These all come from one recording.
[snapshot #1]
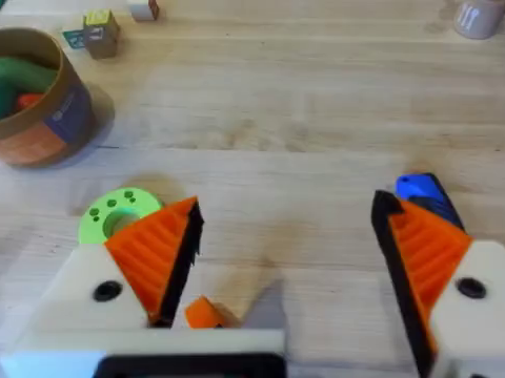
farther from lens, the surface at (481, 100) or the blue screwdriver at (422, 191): the surface at (481, 100)
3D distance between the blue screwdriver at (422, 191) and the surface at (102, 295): 34.2cm
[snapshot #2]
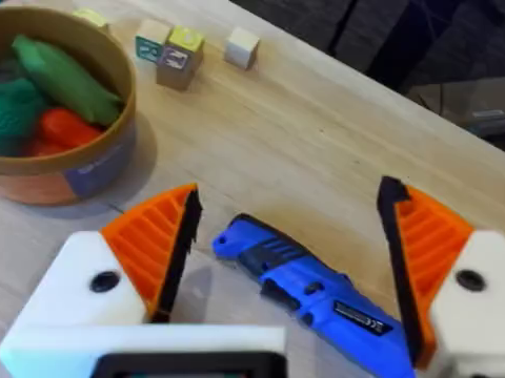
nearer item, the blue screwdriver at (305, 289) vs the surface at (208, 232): the blue screwdriver at (305, 289)
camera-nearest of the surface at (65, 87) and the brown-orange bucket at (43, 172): the brown-orange bucket at (43, 172)
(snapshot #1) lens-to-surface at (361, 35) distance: 53.6cm
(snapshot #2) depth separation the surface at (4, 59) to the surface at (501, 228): 11.5cm
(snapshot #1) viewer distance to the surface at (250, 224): 42.1cm
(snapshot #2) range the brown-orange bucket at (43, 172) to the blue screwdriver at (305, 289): 21.3cm
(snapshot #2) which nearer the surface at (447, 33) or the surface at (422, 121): the surface at (422, 121)
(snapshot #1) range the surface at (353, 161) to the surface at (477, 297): 34.8cm
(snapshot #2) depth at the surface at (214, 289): 34.4cm
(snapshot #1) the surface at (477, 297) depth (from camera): 10.7cm
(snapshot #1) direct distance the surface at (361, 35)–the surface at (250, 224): 32.3cm
